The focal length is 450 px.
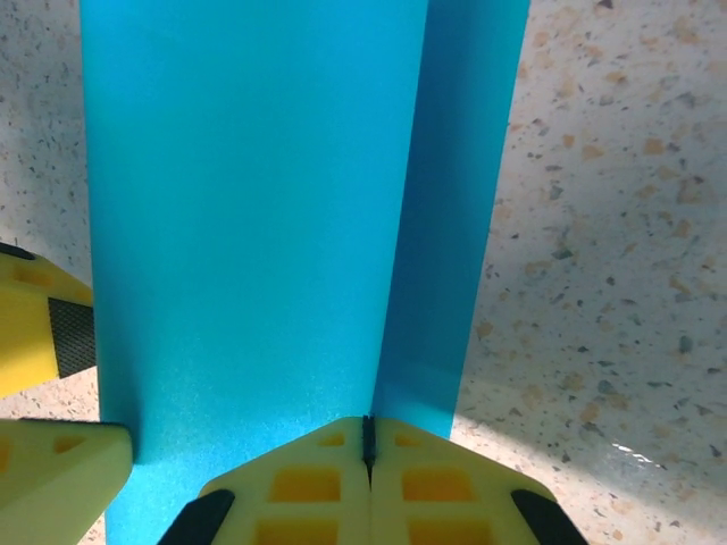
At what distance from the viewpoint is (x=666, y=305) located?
0.259 ft

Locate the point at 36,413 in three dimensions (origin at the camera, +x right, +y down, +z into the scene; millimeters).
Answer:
(-151, 63, 202)

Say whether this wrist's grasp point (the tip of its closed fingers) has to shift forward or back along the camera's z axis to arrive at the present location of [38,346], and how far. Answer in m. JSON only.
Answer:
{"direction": "forward", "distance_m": 0.038}

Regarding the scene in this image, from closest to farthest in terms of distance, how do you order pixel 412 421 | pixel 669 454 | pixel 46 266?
pixel 669 454, pixel 412 421, pixel 46 266

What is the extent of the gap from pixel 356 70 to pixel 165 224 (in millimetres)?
51

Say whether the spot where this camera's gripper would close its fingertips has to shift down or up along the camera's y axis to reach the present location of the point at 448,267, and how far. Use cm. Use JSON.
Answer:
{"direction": "up", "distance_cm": 3.7}

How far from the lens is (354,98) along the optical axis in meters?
0.083

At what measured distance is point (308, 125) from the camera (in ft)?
0.279

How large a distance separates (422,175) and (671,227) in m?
0.046

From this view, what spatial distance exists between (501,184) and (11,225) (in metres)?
0.188

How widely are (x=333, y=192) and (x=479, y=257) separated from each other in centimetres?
3.3

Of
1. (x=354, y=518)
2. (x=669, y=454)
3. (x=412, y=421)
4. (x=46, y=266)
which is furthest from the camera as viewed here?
(x=46, y=266)

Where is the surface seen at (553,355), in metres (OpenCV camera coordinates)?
(0.038, 0.016, 0.090)

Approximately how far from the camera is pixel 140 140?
93 millimetres

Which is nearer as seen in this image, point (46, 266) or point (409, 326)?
point (409, 326)

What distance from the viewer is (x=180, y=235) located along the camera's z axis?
95 mm

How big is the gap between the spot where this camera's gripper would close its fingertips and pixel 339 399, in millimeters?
11

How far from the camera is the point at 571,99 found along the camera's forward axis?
0.078m

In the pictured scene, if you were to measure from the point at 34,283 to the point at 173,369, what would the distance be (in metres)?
0.069

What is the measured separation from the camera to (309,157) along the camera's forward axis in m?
0.086

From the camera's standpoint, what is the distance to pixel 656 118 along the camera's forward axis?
0.240 feet

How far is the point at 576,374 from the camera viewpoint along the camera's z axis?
89 millimetres

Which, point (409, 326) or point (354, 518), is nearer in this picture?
point (354, 518)

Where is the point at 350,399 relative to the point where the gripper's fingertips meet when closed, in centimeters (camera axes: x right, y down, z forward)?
(-0.5, -0.8, 0.3)

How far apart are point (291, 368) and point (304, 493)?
2.9cm

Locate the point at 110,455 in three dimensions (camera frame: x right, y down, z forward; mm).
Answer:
(-55, 39, 95)
